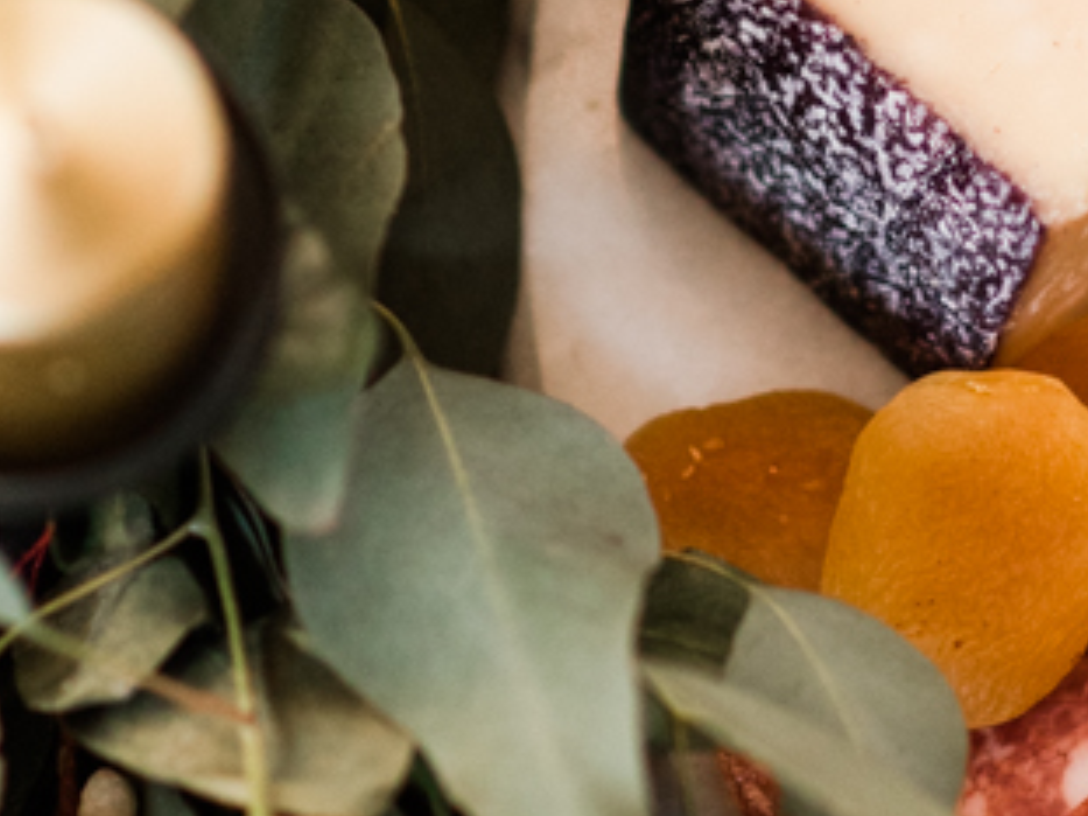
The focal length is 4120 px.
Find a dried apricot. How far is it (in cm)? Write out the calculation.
Location: (984, 530)
Edges: (967, 365), (1005, 716)
Apparent size = √((1005 − 967)² + (716 − 365)²) = 353 px
True size ≈ 4.2 cm
Distance = focal length × true size ÷ apparent size = 4120 × 4.2 ÷ 353 = 49.0 cm
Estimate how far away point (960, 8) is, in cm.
52.1
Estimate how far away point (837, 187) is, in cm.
53.0
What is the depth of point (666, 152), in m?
0.553
